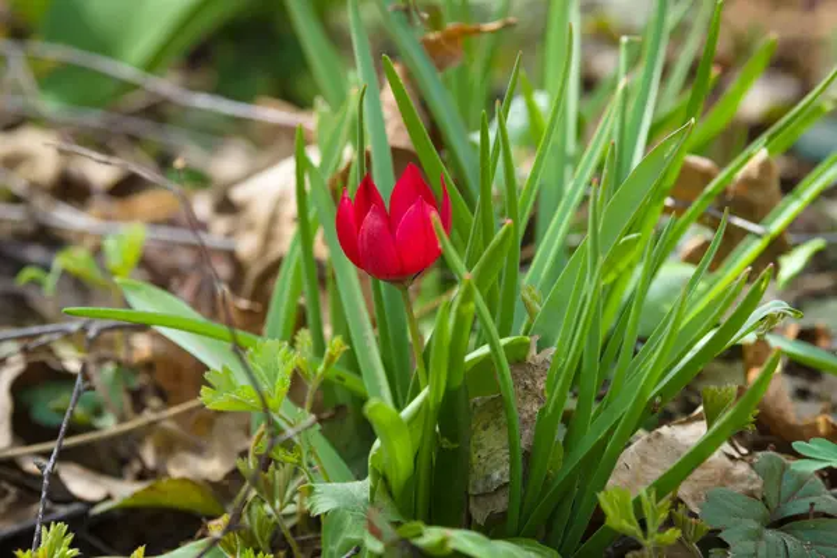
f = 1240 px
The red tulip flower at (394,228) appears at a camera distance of 38 centimetres.
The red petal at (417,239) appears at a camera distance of 37 centimetres.
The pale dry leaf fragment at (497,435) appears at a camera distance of 41 centimetres.
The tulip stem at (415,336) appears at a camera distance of 39 centimetres.
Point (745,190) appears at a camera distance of 55 centimetres.
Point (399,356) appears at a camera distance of 46 centimetres.
